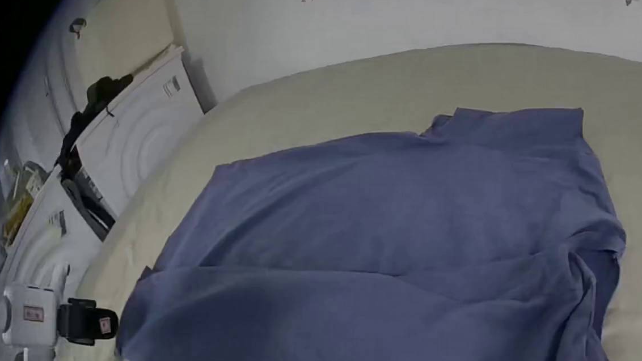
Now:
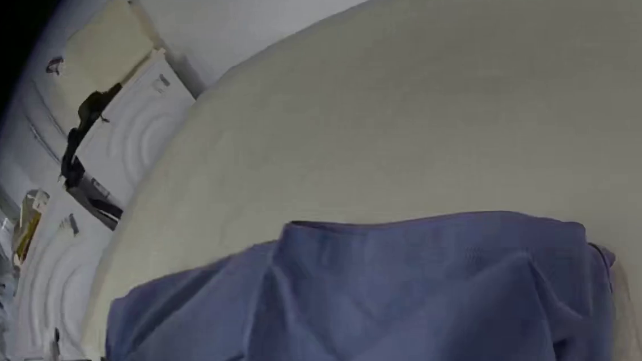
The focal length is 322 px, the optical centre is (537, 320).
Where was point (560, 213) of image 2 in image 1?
out of view
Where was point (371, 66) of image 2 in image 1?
[393, 190]
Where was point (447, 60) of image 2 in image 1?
[482, 217]
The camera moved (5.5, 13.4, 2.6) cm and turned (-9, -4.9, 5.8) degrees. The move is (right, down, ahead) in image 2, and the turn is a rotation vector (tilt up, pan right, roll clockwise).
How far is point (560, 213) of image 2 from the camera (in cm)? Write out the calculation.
Same point in image 1: out of view, so can't triangulate
Depth by eye ≈ 18.6 cm
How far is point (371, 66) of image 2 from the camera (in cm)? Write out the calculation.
Same point in image 1: (393, 190)
Lens distortion: too large to triangulate
Depth by eye ≈ 28.0 cm
